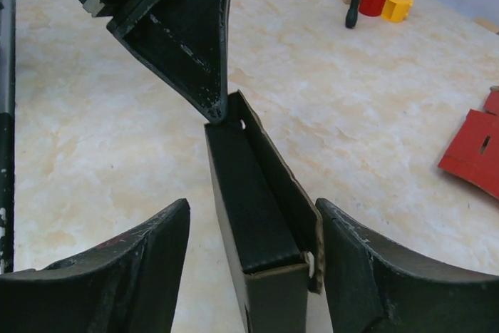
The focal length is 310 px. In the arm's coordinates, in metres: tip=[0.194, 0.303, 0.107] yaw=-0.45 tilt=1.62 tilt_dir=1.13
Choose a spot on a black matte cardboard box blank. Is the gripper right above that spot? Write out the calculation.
Black matte cardboard box blank: at (268, 214)
Spot straight below the gripper: (252, 206)
Error right in the picture ≈ 0.007 m
Error up in the picture ≈ -0.008 m
Picture right, in the arm's axes = (cos(yaw), sin(yaw)) = (cos(-0.45), sin(-0.45)) = (0.900, -0.435)
Picture up, in the arm's axes = (-sin(yaw), cos(yaw)) = (0.435, 0.900)
Move = error right × picture right + error up × picture up = 0.007 × (0.900, -0.435) + (-0.008) × (0.435, 0.900) = (0.003, -0.010) m
Target = tip + move = (0.194, 0.303) + (0.003, -0.010) = (0.197, 0.293) m
Length of the move = √(0.003² + (-0.010)²) = 0.010 m
Lined up (within 0.02 m)? 0.010 < 0.02, so yes
